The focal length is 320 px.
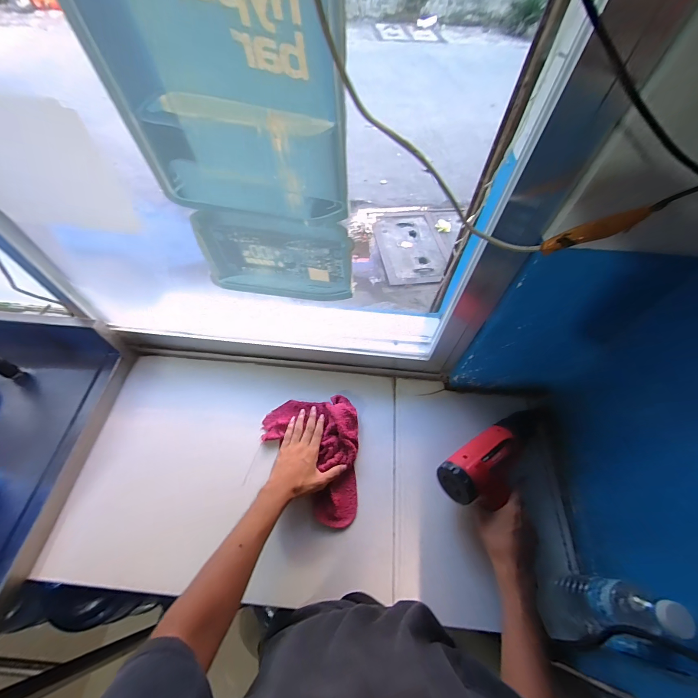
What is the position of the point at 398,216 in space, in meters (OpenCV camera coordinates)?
(0.386, -1.034, 2.515)

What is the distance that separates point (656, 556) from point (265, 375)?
72.1 cm

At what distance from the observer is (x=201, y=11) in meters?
0.26

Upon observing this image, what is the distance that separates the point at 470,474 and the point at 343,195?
1.491 ft

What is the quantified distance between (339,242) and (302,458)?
0.37 metres

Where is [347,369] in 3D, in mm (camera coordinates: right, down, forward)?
(-5, 47, 753)

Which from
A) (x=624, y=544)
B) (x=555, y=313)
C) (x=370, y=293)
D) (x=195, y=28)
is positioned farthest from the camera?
(x=370, y=293)

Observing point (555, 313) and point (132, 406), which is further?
point (132, 406)

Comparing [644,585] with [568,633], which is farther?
[568,633]

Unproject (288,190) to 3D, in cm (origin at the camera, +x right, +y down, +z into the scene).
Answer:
(-7.3, -19.0, 38.4)

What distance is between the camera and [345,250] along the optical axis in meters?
0.46

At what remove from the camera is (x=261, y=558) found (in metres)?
0.53

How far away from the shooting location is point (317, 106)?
30.9 cm

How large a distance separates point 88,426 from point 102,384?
8.4 centimetres

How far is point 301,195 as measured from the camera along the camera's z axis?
15.32 inches

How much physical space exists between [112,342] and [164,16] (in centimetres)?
57.6

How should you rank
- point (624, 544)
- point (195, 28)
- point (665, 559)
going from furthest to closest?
1. point (624, 544)
2. point (665, 559)
3. point (195, 28)

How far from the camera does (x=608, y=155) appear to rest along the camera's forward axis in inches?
11.59

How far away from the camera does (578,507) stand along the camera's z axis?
55.3 centimetres

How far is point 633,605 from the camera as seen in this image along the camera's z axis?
1.265 ft

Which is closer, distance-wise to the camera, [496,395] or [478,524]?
[478,524]

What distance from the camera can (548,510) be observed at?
0.58 meters

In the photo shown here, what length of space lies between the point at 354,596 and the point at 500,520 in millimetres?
250
